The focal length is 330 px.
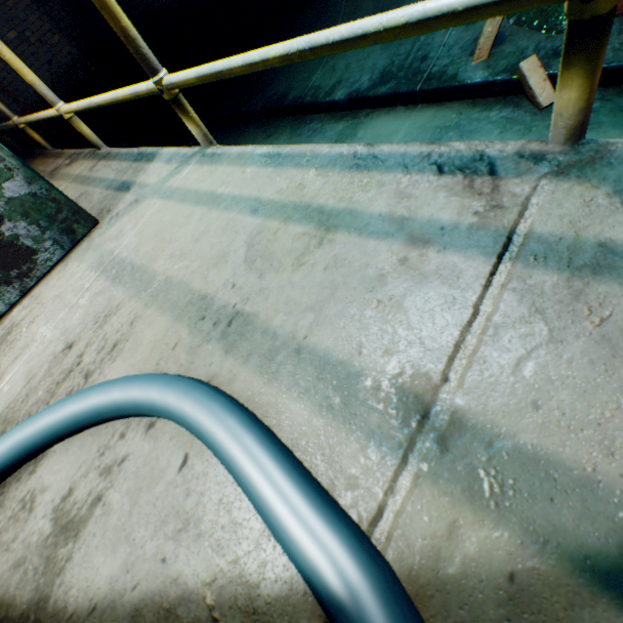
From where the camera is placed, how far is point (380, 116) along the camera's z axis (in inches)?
107

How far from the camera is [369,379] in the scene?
571mm

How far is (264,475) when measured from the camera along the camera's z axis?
1.58 feet

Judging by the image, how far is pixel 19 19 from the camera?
560 centimetres

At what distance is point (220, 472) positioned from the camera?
60cm

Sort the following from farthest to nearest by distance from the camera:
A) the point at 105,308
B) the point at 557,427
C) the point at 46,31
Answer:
1. the point at 46,31
2. the point at 105,308
3. the point at 557,427

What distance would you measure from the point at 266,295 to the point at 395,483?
1.56 ft

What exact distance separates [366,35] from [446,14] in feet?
0.53

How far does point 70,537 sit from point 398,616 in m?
0.68

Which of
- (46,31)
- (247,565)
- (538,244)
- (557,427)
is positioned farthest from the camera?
(46,31)

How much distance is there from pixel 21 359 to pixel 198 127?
1080 millimetres

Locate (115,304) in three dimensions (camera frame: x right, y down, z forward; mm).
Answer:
(-637, -23, 1052)

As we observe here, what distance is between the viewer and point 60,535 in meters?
0.68

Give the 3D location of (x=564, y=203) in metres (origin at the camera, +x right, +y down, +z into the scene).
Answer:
(0.45, -0.19, 0.58)

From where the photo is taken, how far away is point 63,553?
0.65m

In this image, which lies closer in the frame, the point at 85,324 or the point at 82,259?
the point at 85,324

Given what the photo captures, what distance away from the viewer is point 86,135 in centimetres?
203

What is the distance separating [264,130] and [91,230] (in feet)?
8.75

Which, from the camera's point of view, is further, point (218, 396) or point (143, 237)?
point (143, 237)

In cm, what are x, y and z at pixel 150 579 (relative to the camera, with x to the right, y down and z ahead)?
(-27, 45, 56)

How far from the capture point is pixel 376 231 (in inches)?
29.0

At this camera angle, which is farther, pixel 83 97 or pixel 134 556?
pixel 83 97

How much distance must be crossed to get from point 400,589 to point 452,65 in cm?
311
